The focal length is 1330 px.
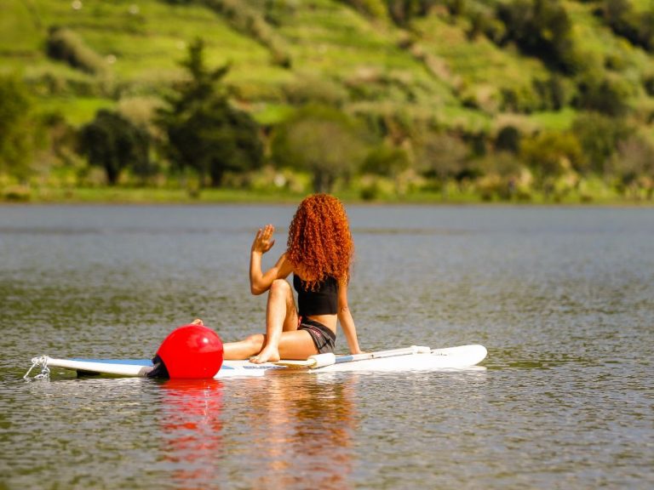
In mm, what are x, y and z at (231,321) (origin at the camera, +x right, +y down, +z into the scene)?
(-1685, 1355, 23469)

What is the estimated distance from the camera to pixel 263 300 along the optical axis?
28500 millimetres

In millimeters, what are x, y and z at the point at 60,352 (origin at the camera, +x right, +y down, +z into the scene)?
(-3786, 1528, 18922)

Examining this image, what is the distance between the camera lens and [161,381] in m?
16.0

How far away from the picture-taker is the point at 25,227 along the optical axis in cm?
7275

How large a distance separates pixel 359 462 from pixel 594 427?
2902 millimetres

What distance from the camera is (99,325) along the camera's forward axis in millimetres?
22672

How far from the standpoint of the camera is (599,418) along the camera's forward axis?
1334cm

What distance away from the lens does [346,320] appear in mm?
17016

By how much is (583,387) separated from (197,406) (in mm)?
4660

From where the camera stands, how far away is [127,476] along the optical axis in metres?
10.5

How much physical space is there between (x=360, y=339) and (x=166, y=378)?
5.35 metres

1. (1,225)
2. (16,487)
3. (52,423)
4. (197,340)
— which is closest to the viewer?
(16,487)

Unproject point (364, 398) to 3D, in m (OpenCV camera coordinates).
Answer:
(0.42, 1.69, 14.71)

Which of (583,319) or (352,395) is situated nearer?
(352,395)

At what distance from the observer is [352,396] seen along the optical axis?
48.6 feet

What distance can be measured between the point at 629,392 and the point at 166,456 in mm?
6181

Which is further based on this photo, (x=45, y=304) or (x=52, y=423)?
(x=45, y=304)

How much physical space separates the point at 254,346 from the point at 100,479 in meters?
6.39

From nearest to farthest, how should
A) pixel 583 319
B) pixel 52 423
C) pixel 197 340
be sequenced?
pixel 52 423 < pixel 197 340 < pixel 583 319

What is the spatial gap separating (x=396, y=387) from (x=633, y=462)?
4.66 metres

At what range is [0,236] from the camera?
60.6 metres

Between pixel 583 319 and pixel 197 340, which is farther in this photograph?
pixel 583 319
